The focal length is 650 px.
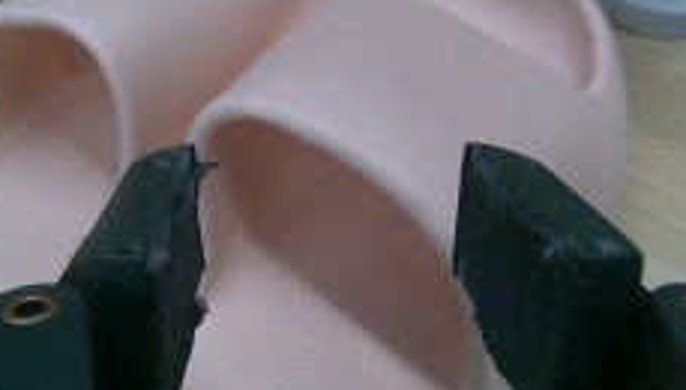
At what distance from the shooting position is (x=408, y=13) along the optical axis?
178 mm

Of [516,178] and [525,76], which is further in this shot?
[525,76]

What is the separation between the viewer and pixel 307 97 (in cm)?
14.6

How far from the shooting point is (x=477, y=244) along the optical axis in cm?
9.5

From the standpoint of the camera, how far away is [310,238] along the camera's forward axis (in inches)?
7.86

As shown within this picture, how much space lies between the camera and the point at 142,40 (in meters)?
0.18

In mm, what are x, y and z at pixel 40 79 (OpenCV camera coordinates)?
(-107, -41, 219)

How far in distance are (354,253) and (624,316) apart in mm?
125

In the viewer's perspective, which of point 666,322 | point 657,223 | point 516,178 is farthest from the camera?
point 657,223

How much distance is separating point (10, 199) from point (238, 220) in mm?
84

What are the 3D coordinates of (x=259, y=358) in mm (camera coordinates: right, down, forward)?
(-25, 47, 190)

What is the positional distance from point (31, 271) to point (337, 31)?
0.12 m

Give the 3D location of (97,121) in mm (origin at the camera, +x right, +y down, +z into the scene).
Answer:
(-87, -26, 222)

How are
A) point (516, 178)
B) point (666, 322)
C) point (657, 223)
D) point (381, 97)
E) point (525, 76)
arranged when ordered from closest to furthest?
point (666, 322) < point (516, 178) < point (381, 97) < point (525, 76) < point (657, 223)

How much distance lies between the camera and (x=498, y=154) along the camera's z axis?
9.8 centimetres

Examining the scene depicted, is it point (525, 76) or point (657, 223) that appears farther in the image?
point (657, 223)

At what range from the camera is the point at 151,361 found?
73 mm

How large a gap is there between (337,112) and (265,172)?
0.05 m

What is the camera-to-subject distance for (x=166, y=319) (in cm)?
7.5

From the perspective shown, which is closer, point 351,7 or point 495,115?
point 495,115

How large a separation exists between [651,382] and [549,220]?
2.0 centimetres

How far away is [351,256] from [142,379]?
127 mm

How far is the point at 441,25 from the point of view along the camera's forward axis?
0.18m
